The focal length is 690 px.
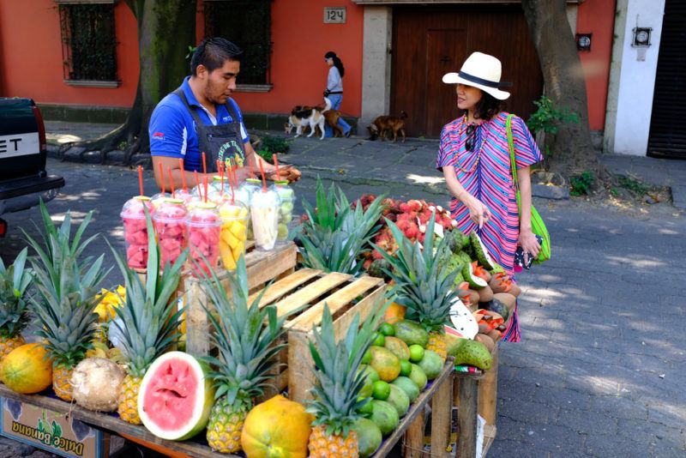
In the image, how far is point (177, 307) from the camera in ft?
8.66

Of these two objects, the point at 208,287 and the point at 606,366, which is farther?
the point at 606,366

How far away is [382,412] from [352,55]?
1398cm

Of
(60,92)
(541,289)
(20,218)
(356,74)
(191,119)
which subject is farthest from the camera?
(60,92)

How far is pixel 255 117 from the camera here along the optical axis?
16.6 meters

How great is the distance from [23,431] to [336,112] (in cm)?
1252

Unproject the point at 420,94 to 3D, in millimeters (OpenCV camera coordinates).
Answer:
(1758, -3040, 15703)

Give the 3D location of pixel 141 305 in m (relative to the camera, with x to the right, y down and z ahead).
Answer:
(-0.72, 0.27, 2.46)

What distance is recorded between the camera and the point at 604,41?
13766 mm

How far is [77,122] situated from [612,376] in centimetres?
1678

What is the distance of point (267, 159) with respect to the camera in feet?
41.6

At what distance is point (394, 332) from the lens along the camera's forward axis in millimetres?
2986

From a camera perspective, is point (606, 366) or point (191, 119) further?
point (606, 366)

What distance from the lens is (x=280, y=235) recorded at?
9.88 ft

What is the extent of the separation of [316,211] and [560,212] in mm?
7040

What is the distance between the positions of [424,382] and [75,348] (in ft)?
4.54

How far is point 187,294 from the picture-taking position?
245 cm

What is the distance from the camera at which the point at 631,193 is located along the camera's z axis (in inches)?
420

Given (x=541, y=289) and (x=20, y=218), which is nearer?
(x=541, y=289)

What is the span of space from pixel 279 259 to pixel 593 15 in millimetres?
12806

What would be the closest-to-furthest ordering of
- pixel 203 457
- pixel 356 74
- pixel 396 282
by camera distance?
pixel 203 457 < pixel 396 282 < pixel 356 74

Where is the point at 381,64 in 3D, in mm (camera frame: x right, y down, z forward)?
(845, -3635, 15344)

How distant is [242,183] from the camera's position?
3.26 meters
